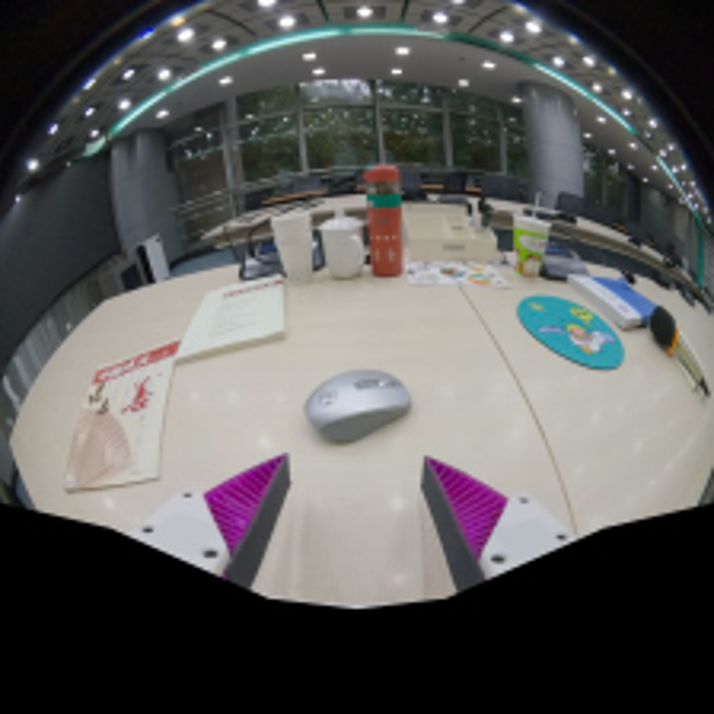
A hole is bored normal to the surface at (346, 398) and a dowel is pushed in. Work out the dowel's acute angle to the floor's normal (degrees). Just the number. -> 5
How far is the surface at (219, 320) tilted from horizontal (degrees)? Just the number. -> 0
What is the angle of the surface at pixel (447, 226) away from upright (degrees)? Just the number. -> 59
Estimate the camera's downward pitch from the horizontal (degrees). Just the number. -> 38
